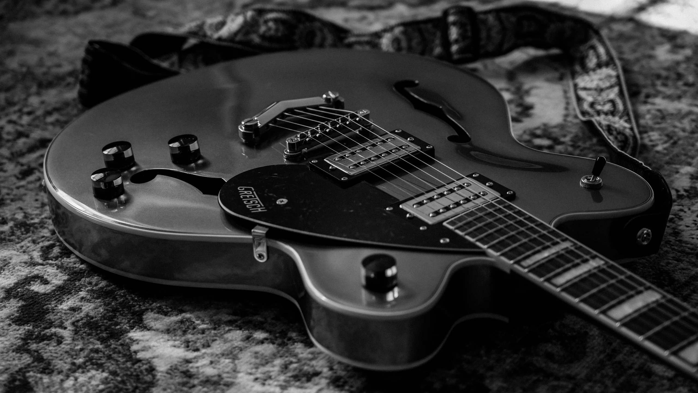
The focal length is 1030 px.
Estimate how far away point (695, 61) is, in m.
1.102
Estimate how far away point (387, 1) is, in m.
1.339
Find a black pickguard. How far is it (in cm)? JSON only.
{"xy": [329, 209], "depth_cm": 69.8}
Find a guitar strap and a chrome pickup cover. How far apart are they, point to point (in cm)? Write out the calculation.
Guitar strap: pixel (406, 38), depth ≈ 110.8 cm
Chrome pickup cover: pixel (448, 200), depth ≈ 69.9 cm
Gap across the image ≈ 17.3 cm
Depth gap = 110.8 − 69.9 = 40.9 cm
Total distance = √(gap across the image² + depth gap²) = √(17.3² + 40.9²) = 44.4 cm
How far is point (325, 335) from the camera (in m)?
0.643
